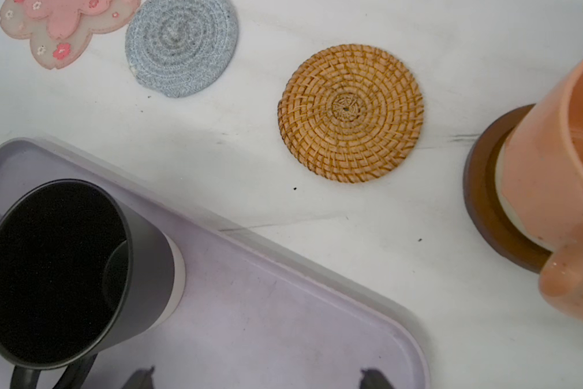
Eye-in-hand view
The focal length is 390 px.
Query: Stitching this image onto the right end of a panorama, would the brown coaster at (493, 223) sit nearer the stitch line than the far edge?
Result: No
Query: Suppose a camera move to centre the brown coaster at (493, 223) is too small. Which side of centre will the brown coaster at (493, 223) still be on, left or right?
Result: Right
